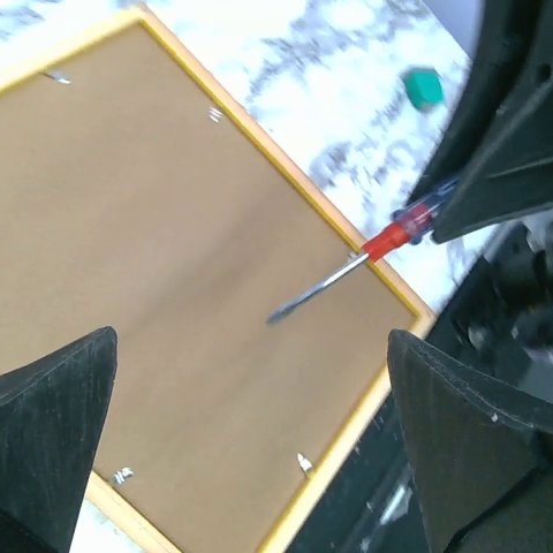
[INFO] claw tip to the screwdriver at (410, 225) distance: 0.115 m
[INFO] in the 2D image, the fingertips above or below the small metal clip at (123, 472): above
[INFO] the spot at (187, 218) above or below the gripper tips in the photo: above
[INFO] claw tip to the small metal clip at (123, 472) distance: 0.241 m
